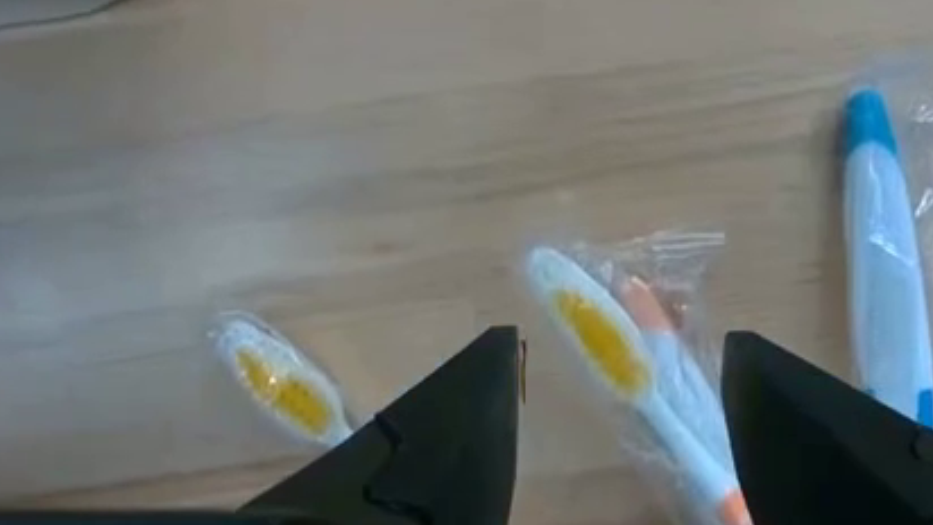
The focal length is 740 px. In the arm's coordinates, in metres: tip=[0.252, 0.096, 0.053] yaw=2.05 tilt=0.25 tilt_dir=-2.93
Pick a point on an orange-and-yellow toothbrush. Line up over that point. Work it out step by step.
Orange-and-yellow toothbrush: at (589, 331)
Where the gripper would land: (583, 311)
Gap right in the picture ≈ 0.002 m
Gap up in the picture ≈ -0.005 m
Picture right, in the arm's axes = (cos(yaw), sin(yaw)) = (cos(2.05), sin(2.05)) = (-0.461, 0.887)
Picture up, in the arm's axes = (-sin(yaw), cos(yaw)) = (-0.887, -0.461)
Move = gap right * picture right + gap up * picture up = 0.002 * (-0.461, 0.887) + (-0.005) * (-0.887, -0.461) = (0.004, 0.004) m
Goal = tip + move = (0.252, 0.096) + (0.004, 0.004) = (0.256, 0.100) m
Length of the move = sqrt(0.004^2 + 0.004^2) = 0.006 m
Lined up before the move (within 0.02 m)? 0.006 < 0.02, so yes
